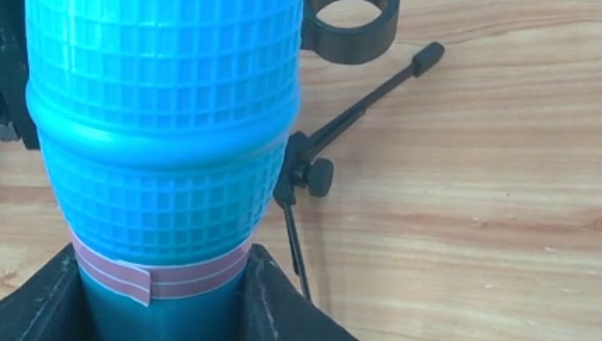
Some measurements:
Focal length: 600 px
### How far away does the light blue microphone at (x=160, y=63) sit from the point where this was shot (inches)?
3.0

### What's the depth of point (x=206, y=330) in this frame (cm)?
11.0

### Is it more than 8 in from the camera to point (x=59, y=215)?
yes

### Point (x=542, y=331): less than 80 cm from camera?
yes

